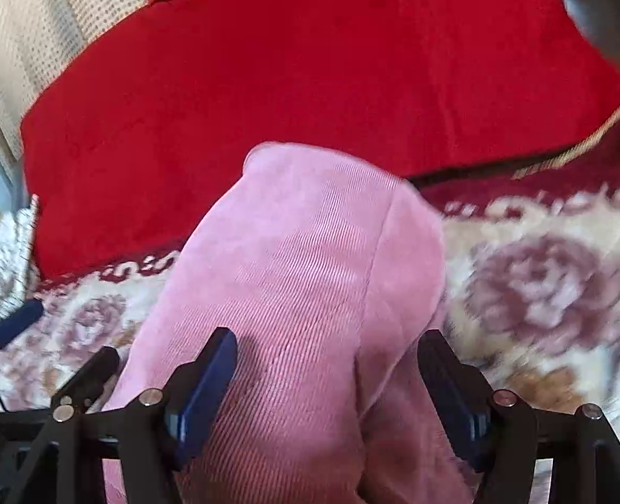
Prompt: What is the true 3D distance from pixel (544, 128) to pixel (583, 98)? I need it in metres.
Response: 0.107 m

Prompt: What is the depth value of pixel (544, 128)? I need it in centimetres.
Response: 33.5 cm

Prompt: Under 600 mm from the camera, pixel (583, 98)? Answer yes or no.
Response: yes

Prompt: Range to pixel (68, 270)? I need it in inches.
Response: 24.6 in

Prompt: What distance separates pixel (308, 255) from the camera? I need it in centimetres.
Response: 18.6 cm

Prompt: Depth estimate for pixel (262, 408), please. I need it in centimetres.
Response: 11.1 cm

